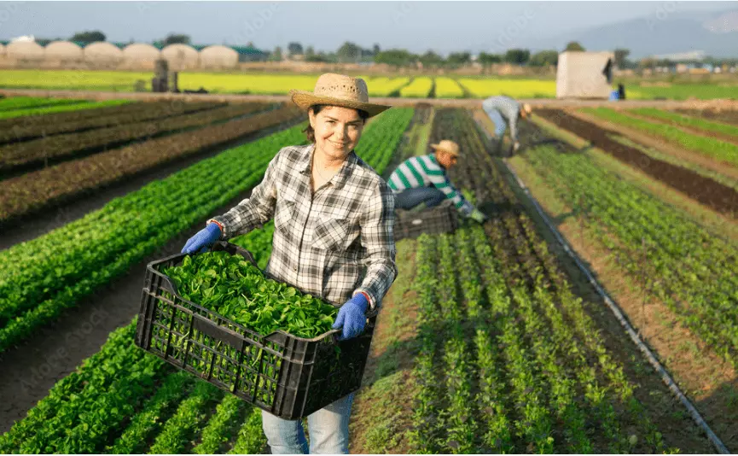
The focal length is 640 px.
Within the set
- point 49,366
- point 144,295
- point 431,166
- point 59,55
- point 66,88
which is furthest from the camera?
point 59,55

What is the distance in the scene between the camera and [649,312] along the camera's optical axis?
782 cm

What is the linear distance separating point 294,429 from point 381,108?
1622 millimetres

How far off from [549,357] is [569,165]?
12.3 metres

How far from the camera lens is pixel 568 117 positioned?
3206cm

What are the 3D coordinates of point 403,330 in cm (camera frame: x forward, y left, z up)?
(697, -37, -112)

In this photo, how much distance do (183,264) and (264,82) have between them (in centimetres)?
5622

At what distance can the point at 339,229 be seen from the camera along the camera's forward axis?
3027 millimetres

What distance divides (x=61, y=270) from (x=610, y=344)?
6391 millimetres

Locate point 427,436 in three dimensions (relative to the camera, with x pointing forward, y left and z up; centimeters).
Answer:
(492, -45, -160)

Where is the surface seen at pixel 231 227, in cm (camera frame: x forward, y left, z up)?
(323, 69, 0)

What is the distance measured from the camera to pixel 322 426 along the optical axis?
3.12 m

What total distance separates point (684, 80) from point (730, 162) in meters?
63.2

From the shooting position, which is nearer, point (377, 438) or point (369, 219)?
point (369, 219)

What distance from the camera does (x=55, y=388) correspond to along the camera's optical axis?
207 inches

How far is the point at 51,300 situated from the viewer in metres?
7.08

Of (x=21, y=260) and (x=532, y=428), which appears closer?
(x=532, y=428)

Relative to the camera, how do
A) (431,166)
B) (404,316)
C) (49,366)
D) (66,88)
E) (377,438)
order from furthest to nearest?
(66,88), (431,166), (404,316), (49,366), (377,438)

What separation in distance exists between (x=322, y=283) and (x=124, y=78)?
5916cm

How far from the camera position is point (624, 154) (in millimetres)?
19484

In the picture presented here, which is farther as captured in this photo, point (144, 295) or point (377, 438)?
point (377, 438)

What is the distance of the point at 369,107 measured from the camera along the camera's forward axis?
2859mm

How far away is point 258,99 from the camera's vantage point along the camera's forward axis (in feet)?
133
